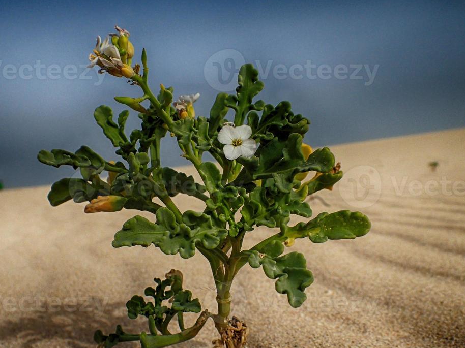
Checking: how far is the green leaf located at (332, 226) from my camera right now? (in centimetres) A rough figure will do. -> 20 cm.
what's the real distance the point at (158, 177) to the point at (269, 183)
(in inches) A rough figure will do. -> 2 in.
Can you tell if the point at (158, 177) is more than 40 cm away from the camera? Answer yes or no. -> No.
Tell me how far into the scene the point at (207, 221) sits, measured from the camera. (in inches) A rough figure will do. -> 7 in.
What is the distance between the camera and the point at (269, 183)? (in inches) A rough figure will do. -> 7 in.
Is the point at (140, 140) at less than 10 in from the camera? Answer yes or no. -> Yes.
